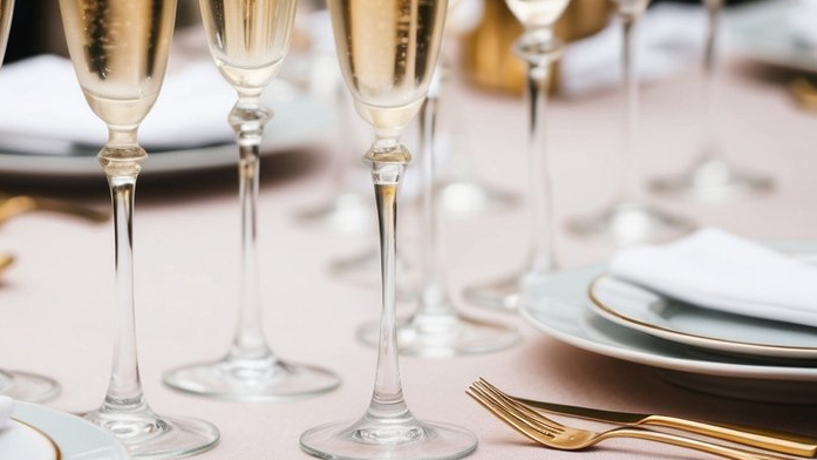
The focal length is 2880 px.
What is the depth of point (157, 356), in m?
0.979
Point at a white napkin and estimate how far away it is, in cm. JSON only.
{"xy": [69, 116], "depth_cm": 117.1}
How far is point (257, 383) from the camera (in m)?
0.942
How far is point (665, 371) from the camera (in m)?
0.936
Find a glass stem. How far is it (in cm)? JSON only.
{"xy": [387, 229], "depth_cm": 89.1}
